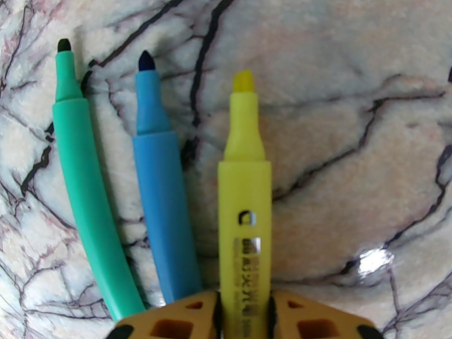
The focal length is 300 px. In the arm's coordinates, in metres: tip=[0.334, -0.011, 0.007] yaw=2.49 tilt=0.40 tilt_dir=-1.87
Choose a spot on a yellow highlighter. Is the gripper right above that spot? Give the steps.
Yellow highlighter: pixel (244, 172)
Where the gripper would land: (253, 279)
Offset right in the image ≈ -0.001 m
Offset up in the image ≈ 0.041 m
Image right, in the arm's axes = (cos(yaw), sin(yaw)) = (cos(2.49), sin(2.49)) = (-0.795, 0.606)
Image up, in the arm's axes = (-sin(yaw), cos(yaw)) = (-0.606, -0.795)
Move = offset right × image right + offset up × image up = -0.001 × (-0.795, 0.606) + 0.041 × (-0.606, -0.795) = (-0.024, -0.033) m
New position = tip + move = (0.334, -0.011) + (-0.024, -0.033) = (0.310, -0.044) m
Distance to move = √((-0.024)² + (-0.033)²) = 0.041 m
Lined up (within 0.02 m)? 0.041 ≥ 0.02, so no
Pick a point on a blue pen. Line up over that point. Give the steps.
Blue pen: pixel (155, 143)
Where the gripper would land: (253, 279)
Offset right in the image ≈ -0.029 m
Offset up in the image ≈ 0.046 m
Image right, in the arm's axes = (cos(yaw), sin(yaw)) = (cos(2.49), sin(2.49)) = (-0.795, 0.606)
Image up, in the arm's axes = (-sin(yaw), cos(yaw)) = (-0.606, -0.795)
Move = offset right × image right + offset up × image up = -0.029 × (-0.795, 0.606) + 0.046 × (-0.606, -0.795) = (-0.005, -0.054) m
New position = tip + move = (0.334, -0.011) + (-0.005, -0.054) = (0.329, -0.065) m
Distance to move = √((-0.005)² + (-0.054)²) = 0.054 m
Already lined up (within 0.02 m)? 0.054 ≥ 0.02, so no
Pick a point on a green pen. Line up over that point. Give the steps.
Green pen: pixel (72, 118)
Where the gripper would land: (253, 279)
Offset right in the image ≈ -0.063 m
Offset up in the image ≈ 0.054 m
Image right, in the arm's axes = (cos(yaw), sin(yaw)) = (cos(2.49), sin(2.49)) = (-0.795, 0.606)
Image up, in the arm's axes = (-sin(yaw), cos(yaw)) = (-0.606, -0.795)
Move = offset right × image right + offset up × image up = -0.063 × (-0.795, 0.606) + 0.054 × (-0.606, -0.795) = (0.017, -0.081) m
New position = tip + move = (0.334, -0.011) + (0.017, -0.081) = (0.351, -0.092) m
Distance to move = √(0.017² + (-0.081)²) = 0.083 m
Already lined up (within 0.02 m)? 0.083 ≥ 0.02, so no
